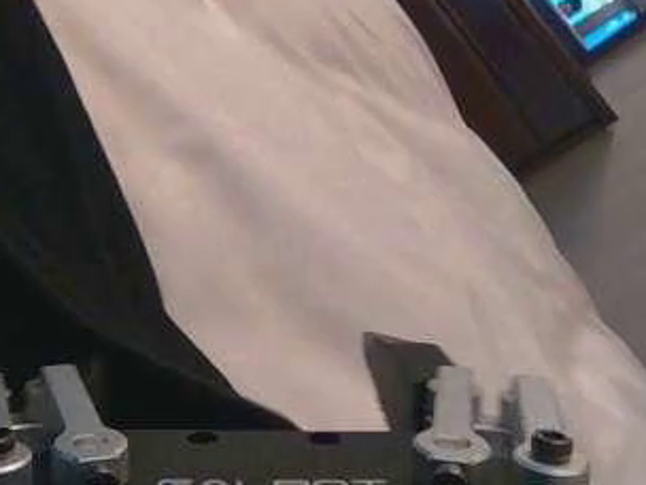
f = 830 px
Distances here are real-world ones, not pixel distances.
The estimated distance from point column 300, row 41 to point column 185, row 171 is 12.8 inches.
The z-distance from the camera to point column 566, row 118 is 106.5 inches.
Going straight from point column 451, row 86 to point column 398, row 258 covers 98.4 inches.
Point column 185, row 171 is at a depth of 10.4 inches.
